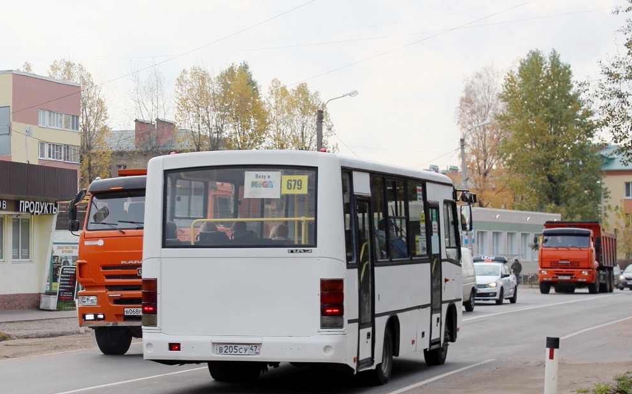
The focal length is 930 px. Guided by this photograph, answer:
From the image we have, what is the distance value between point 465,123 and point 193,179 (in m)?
68.3

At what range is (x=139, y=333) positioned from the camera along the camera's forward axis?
634 inches

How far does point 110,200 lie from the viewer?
15863 millimetres

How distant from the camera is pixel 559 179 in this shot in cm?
7419

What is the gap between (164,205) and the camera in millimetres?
10880

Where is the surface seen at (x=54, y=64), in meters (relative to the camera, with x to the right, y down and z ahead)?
(-19.79, -10.03, 70.33)

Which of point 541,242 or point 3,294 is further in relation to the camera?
point 541,242

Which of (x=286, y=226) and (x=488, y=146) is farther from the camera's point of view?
(x=488, y=146)

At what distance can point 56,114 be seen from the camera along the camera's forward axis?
65738 mm

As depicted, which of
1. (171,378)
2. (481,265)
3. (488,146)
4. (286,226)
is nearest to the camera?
(286,226)

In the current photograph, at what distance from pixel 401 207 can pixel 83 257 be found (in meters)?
5.99

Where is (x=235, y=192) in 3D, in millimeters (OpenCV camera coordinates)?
(-920, -51, 10629)

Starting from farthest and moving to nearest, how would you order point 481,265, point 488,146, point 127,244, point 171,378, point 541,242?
point 488,146, point 541,242, point 481,265, point 127,244, point 171,378

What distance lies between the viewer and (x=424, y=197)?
13448 mm

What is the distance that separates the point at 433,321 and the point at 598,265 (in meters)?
34.1

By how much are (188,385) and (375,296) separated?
9.16 feet

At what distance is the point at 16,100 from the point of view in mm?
62033

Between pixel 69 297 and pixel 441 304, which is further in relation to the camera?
pixel 69 297

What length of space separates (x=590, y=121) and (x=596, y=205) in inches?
2116

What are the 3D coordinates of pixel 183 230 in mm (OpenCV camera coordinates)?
(-1539, 384, 10771)

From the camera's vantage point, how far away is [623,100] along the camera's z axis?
2274 centimetres

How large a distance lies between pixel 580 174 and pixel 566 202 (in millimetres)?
2461

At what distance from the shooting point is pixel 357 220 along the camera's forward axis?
10.9 m
